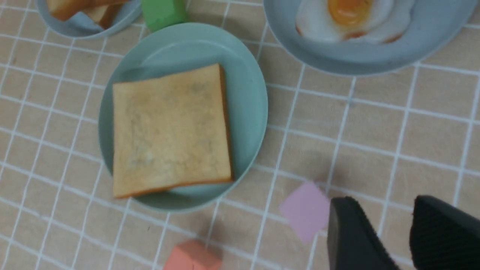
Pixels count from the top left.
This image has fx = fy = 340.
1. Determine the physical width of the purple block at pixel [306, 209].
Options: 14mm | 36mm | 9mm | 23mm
36mm
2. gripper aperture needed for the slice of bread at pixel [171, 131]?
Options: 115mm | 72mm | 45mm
115mm
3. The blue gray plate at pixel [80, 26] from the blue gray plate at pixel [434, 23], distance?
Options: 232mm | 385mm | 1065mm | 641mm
385mm
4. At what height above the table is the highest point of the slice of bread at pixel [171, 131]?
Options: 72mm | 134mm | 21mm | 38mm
38mm
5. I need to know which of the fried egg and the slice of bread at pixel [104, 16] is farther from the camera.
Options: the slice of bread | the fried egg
the slice of bread
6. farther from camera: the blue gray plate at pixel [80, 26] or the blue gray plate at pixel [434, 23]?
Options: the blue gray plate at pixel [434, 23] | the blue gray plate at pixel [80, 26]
the blue gray plate at pixel [80, 26]
